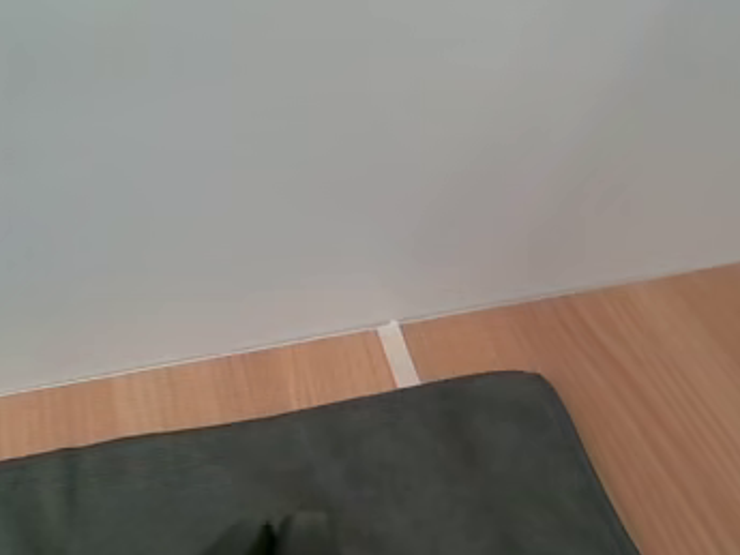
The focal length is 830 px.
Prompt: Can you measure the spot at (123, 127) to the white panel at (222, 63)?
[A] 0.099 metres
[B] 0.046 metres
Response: B

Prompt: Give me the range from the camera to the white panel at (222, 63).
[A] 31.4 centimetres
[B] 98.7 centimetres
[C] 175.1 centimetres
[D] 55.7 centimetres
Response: A

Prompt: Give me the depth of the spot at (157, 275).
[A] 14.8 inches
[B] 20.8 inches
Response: A

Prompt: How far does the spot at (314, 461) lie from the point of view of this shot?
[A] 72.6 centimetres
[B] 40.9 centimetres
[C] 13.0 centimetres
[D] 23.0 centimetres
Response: B

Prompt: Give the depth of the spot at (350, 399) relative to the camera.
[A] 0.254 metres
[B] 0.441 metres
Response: B

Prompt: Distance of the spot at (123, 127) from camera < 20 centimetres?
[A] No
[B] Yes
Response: A

